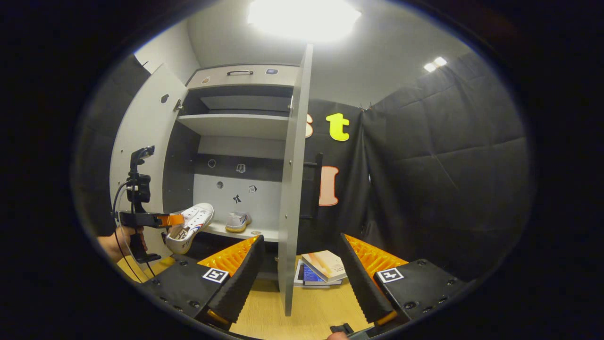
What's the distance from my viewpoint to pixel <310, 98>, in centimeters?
111.8 centimeters
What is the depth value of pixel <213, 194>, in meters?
0.670 meters
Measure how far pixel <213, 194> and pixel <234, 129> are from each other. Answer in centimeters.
38.5 centimeters
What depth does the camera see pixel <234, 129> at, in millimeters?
604 millimeters
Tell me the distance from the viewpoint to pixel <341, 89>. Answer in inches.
46.0 inches
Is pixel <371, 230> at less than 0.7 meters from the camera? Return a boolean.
false
